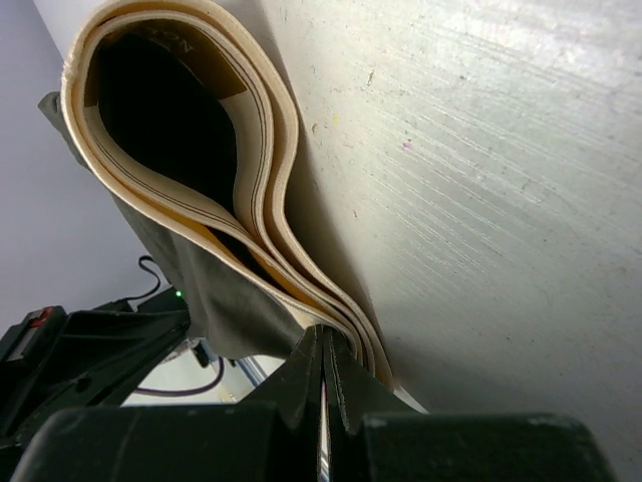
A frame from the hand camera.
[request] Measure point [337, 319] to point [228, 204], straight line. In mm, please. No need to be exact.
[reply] 50
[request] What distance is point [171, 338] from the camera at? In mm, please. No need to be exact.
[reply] 269
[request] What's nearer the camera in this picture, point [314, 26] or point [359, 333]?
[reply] point [314, 26]
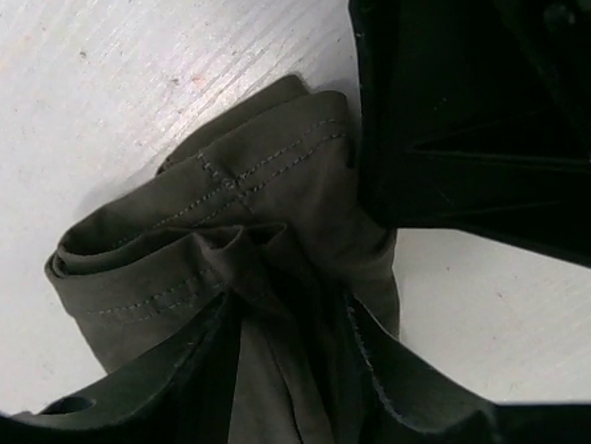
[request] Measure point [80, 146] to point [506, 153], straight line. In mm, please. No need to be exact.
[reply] 127
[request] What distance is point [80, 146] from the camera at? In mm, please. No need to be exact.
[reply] 160
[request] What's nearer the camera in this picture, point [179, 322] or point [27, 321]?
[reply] point [179, 322]
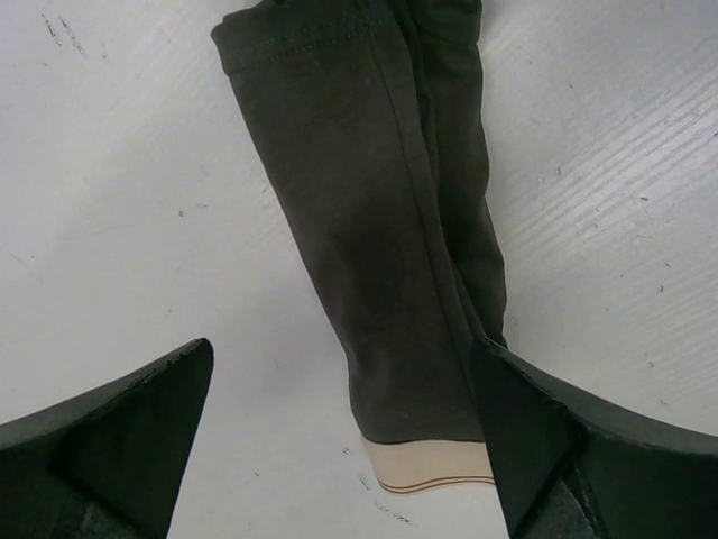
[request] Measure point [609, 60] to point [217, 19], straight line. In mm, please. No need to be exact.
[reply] 159
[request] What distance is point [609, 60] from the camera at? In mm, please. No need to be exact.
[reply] 163
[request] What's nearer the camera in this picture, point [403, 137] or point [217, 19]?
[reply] point [403, 137]
